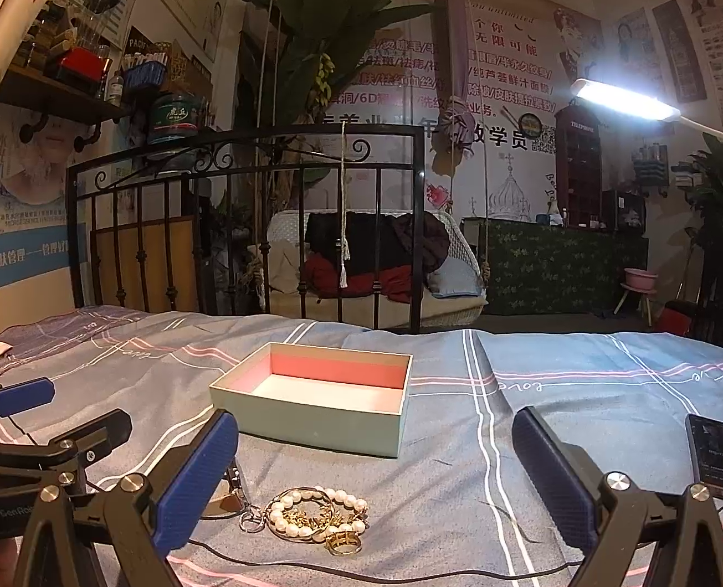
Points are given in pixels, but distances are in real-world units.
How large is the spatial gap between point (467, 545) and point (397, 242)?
1649 mm

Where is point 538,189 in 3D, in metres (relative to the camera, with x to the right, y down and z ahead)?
(1.584, -0.960, 2.696)

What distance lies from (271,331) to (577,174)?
317.4cm

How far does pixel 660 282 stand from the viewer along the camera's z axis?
2214 mm

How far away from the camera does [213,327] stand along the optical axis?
2.043 ft

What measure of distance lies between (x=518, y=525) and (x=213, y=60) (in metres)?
3.048

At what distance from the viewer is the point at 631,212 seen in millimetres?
2430

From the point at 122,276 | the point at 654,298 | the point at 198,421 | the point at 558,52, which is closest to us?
the point at 198,421

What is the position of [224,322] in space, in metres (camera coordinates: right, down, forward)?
(-0.273, 0.055, 0.642)

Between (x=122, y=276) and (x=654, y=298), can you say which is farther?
(x=654, y=298)

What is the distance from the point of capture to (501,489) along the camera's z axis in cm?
23.0

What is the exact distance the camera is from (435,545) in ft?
0.561

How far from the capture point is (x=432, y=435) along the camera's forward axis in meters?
0.313

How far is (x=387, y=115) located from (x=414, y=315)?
2154 millimetres

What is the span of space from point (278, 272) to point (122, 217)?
83.1 centimetres

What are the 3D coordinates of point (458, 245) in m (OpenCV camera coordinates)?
(0.549, -0.280, 1.879)

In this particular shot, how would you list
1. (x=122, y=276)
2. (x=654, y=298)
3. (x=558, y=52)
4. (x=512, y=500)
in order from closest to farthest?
(x=512, y=500) < (x=122, y=276) < (x=654, y=298) < (x=558, y=52)

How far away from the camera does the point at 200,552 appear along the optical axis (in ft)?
0.493

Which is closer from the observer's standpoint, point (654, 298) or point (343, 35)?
point (343, 35)

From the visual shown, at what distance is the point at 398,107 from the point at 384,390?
2.713m

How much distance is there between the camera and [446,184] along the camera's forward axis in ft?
8.695

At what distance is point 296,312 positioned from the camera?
58.71 inches

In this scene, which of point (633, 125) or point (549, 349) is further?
point (633, 125)
